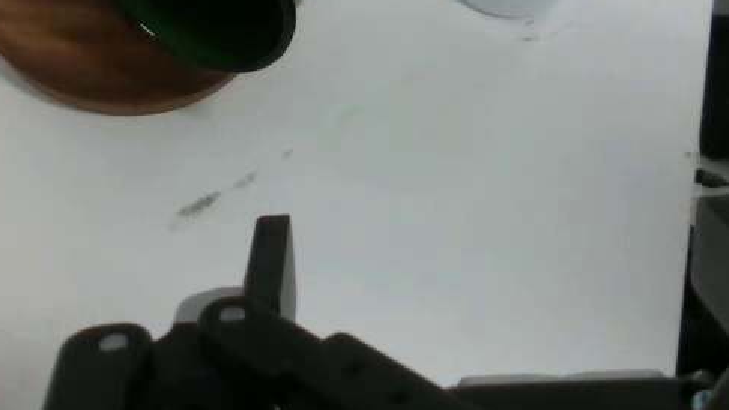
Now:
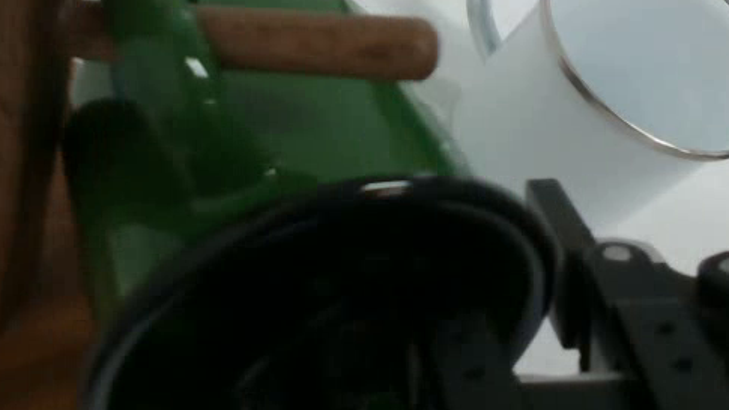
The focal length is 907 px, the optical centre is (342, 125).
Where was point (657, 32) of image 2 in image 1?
out of view
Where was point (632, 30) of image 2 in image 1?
out of view
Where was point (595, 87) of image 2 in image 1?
out of view
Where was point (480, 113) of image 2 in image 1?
out of view
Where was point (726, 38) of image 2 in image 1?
out of view
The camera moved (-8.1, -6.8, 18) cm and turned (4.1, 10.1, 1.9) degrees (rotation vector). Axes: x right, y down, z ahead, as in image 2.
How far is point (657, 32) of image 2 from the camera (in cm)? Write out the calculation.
Match in image 1: out of view, so can't triangulate
Depth ≈ 32.1 cm
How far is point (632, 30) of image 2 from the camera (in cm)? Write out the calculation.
Match in image 1: out of view, so can't triangulate
Depth ≈ 32.4 cm
